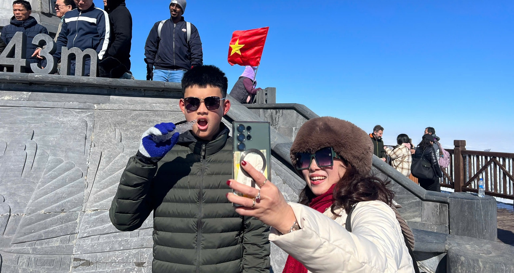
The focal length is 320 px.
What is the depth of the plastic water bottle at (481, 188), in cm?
527.3
